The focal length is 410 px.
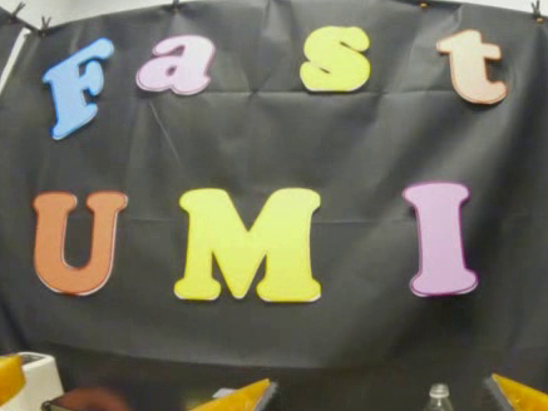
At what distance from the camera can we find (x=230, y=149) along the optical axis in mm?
1033

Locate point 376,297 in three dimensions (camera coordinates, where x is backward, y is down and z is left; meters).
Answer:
(-0.885, 0.243, -0.233)

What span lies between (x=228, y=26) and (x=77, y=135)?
0.57 meters

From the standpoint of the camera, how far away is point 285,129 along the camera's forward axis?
1026 millimetres

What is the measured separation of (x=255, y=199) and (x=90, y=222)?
45.2 centimetres

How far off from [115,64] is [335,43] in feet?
2.18

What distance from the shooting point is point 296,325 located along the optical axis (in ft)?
2.96

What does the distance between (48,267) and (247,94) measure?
2.468 feet

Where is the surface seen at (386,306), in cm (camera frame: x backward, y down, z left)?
(-87.7, 26.6, -25.5)

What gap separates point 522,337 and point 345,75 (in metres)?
0.91

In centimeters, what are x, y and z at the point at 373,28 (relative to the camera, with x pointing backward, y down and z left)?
(-107.3, -60.8, -26.4)

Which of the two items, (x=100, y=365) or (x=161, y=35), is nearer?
(x=100, y=365)

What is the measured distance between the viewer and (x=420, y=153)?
0.95m

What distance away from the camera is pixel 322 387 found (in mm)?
856

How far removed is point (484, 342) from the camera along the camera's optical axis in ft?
2.69

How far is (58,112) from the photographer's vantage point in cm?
104.8

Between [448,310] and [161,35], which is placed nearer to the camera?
[448,310]

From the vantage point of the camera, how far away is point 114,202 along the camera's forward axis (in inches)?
39.81

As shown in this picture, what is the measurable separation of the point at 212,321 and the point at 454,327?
1.916 ft

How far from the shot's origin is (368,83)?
1.03 metres

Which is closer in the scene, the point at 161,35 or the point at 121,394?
the point at 121,394
